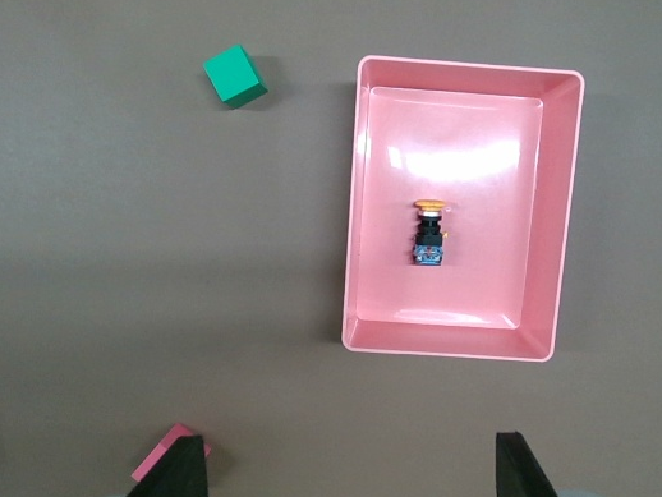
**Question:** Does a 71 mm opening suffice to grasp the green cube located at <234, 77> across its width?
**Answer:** Yes

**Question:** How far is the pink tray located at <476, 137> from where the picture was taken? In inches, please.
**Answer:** 25

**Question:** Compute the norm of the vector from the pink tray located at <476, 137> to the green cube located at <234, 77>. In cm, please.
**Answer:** 30

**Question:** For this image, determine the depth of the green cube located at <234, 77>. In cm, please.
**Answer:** 56

